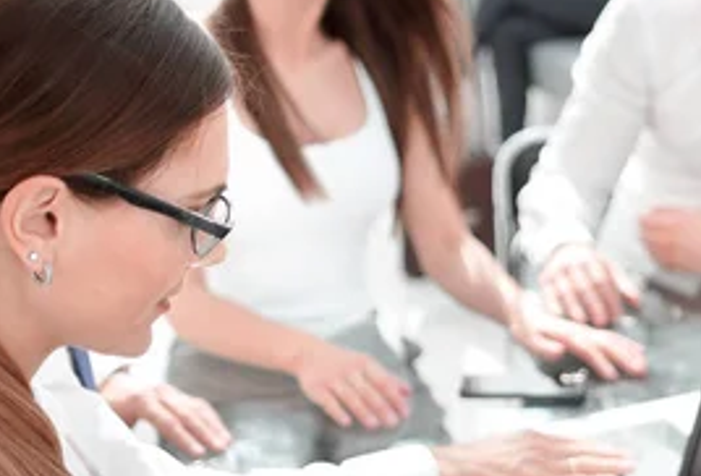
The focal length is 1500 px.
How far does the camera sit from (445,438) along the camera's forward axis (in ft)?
5.18

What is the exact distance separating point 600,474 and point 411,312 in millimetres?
587

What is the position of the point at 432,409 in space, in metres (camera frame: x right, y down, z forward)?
(0.09, 0.19, 1.65)

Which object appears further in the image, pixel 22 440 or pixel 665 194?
pixel 665 194

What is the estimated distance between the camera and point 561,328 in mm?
1789

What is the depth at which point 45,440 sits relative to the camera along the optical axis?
39.5 inches

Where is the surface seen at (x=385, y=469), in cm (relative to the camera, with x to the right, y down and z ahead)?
(3, 22, 142)

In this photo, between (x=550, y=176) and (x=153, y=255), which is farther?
(x=550, y=176)

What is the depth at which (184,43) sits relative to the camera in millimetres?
999

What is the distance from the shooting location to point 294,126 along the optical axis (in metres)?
2.13

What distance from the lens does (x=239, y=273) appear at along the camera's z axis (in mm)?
2118

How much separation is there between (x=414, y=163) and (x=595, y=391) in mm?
623

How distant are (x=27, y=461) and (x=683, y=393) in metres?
0.85

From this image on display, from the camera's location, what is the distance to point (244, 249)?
6.95 feet

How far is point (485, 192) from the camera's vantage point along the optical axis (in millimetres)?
4034

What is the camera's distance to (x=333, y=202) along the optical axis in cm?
214

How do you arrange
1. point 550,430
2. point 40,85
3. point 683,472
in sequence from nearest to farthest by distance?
point 40,85 < point 683,472 < point 550,430

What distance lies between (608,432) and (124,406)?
1.70ft

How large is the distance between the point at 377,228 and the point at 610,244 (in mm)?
383

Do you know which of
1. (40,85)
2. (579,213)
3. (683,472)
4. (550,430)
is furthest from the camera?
(579,213)

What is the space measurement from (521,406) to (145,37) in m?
0.79

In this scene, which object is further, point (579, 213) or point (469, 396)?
point (579, 213)

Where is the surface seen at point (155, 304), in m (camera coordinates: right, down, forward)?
(-0.13, 0.05, 1.05)
